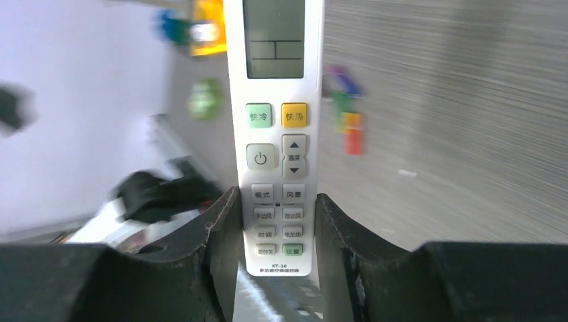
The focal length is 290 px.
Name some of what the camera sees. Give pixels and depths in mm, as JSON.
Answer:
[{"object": "remote control", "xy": [274, 80], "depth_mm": 107}]

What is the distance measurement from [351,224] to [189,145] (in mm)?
551

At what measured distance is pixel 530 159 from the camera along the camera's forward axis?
195mm

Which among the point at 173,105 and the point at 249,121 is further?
the point at 173,105

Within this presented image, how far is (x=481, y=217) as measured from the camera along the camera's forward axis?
0.221 metres

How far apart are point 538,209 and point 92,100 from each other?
787 millimetres

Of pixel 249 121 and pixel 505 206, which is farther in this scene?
pixel 505 206

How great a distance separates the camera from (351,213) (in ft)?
1.023

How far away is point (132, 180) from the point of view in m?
0.487

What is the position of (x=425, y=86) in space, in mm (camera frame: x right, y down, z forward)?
(117, -63, 240)

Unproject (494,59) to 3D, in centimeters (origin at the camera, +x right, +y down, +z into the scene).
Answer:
(14.8, -7.3, 20.3)

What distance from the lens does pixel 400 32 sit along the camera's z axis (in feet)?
0.819

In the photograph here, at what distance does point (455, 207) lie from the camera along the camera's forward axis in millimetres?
234

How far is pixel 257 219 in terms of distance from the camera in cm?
13.6

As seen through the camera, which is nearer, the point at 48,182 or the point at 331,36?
the point at 331,36

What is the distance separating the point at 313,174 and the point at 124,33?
27.31 inches

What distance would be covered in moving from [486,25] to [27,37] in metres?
0.725

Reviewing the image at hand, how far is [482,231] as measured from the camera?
0.221 meters
